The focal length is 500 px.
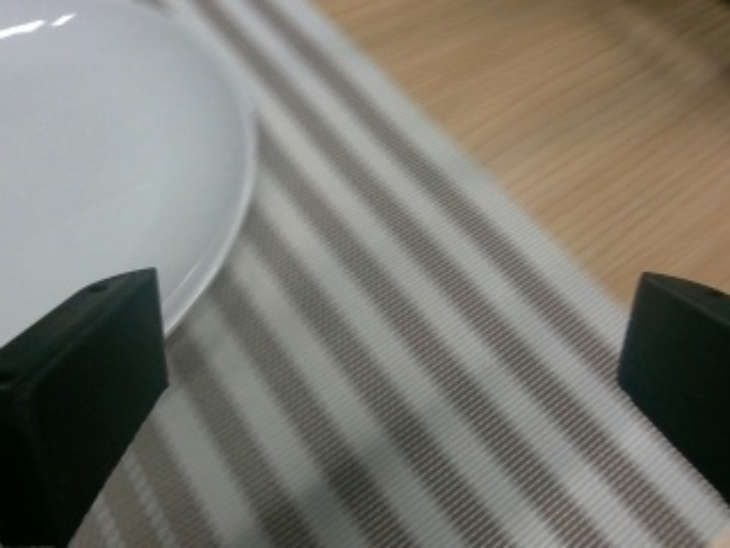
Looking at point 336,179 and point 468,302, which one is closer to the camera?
point 468,302

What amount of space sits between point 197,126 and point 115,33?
67mm

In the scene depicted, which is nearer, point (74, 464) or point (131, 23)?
point (74, 464)

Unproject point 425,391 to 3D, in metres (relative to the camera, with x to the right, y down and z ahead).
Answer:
(0.019, 0.038, 0.161)

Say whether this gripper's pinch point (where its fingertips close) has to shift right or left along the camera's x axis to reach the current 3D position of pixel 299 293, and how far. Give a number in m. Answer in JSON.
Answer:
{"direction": "left", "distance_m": 0.028}

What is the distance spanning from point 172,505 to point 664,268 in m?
0.186

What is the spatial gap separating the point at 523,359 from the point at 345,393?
60 millimetres

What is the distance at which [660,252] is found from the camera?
18.8 cm

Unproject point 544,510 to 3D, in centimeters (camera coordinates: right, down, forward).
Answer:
(5.2, 6.9, 14.6)

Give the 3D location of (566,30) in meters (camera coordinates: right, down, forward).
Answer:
(0.098, -0.118, 0.243)

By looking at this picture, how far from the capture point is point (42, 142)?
0.650 feet

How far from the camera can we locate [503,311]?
0.174 m

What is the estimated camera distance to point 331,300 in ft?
0.570

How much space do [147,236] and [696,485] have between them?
0.647ft

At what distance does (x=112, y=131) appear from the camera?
0.201 metres

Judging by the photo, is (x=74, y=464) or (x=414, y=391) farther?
(x=414, y=391)

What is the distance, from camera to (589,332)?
172 millimetres

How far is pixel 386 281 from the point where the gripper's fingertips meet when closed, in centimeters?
6.4

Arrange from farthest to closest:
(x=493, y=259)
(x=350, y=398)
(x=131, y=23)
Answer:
(x=131, y=23) > (x=493, y=259) > (x=350, y=398)

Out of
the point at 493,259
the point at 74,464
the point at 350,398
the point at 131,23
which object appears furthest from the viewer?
the point at 131,23

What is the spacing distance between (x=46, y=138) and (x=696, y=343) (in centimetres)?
23.0

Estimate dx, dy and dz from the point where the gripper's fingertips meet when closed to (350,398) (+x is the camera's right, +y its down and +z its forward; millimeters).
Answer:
(-10, 32, 45)

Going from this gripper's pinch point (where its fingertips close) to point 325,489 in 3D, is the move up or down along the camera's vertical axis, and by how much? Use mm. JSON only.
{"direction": "down", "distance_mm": 56}

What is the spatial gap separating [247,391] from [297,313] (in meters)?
0.031

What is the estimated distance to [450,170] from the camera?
0.202 meters

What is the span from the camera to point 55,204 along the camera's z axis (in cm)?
18.5

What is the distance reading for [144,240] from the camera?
0.178 m
